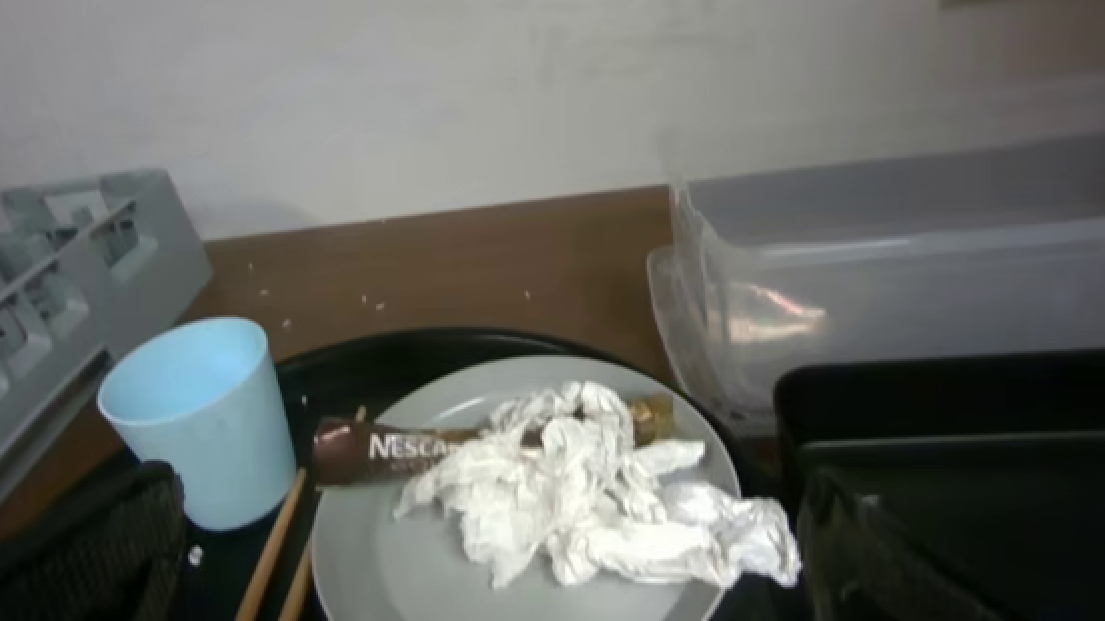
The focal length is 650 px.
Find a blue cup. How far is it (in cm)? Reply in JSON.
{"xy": [194, 380], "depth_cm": 34.3}
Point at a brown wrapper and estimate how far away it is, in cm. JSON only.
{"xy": [362, 452], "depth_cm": 29.7}
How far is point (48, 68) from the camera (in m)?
0.592
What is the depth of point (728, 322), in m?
0.303
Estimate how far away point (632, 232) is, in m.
0.539
